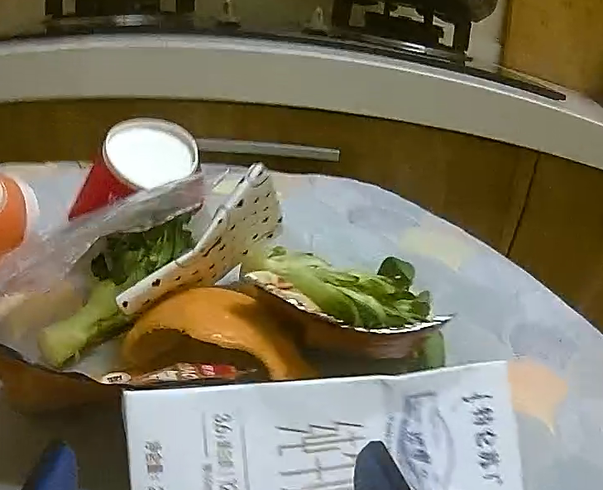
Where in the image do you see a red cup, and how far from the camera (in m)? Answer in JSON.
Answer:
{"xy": [131, 170], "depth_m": 0.235}

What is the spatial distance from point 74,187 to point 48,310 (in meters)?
0.143

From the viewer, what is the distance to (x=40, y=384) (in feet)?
0.469

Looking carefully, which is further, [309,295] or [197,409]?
[309,295]

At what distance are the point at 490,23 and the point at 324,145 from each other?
74.1 centimetres

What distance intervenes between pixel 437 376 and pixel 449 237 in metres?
0.229

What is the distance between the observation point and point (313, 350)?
199mm

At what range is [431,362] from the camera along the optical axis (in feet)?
0.755

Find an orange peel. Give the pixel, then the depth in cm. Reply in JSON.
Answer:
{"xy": [214, 328], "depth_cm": 18.2}

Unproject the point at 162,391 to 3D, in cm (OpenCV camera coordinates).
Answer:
(-3.8, 4.0, 13.3)

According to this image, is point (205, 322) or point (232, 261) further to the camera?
point (232, 261)

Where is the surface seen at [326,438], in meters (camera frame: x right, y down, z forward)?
(0.008, 0.057, 0.143)

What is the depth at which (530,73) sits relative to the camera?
0.994m

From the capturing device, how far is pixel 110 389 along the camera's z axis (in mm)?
139

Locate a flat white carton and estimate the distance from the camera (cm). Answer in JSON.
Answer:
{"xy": [289, 477], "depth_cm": 13.5}

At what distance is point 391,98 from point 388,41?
249 millimetres

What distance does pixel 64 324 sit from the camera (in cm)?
20.8

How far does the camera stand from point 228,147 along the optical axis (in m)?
0.469

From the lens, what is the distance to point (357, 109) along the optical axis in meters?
0.463

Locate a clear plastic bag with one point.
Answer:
(24, 278)

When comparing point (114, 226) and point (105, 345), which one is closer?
point (114, 226)
